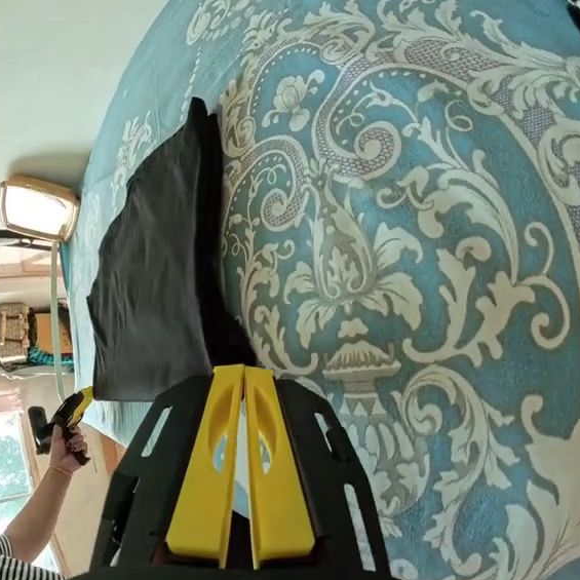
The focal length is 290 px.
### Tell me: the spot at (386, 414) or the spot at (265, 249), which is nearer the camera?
the spot at (386, 414)

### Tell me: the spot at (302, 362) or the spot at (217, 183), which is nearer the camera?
the spot at (302, 362)

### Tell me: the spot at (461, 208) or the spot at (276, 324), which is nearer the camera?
the spot at (461, 208)

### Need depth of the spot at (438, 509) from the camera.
9.7 centimeters

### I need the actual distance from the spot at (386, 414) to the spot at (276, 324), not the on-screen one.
9.2 centimeters

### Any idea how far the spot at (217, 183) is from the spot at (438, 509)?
27.7 centimeters

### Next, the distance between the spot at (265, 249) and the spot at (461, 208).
12.8 centimeters

